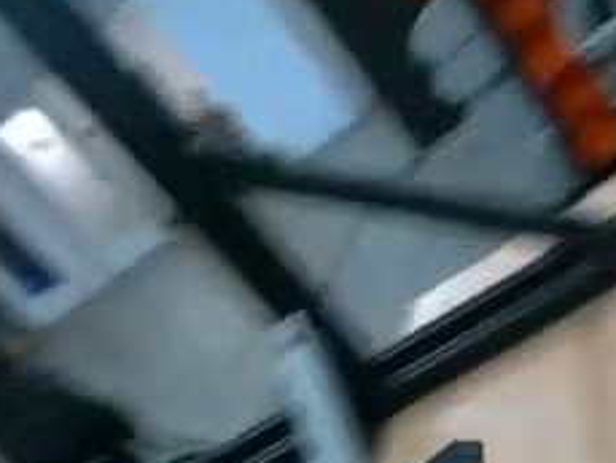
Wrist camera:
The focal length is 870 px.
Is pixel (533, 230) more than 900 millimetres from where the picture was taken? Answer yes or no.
no
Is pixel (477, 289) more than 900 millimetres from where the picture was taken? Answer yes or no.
no
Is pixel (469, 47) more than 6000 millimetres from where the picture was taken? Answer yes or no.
no
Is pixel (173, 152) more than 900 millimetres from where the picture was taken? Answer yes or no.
no
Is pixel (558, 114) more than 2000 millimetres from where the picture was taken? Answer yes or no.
yes
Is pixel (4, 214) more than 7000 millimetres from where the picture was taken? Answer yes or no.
no
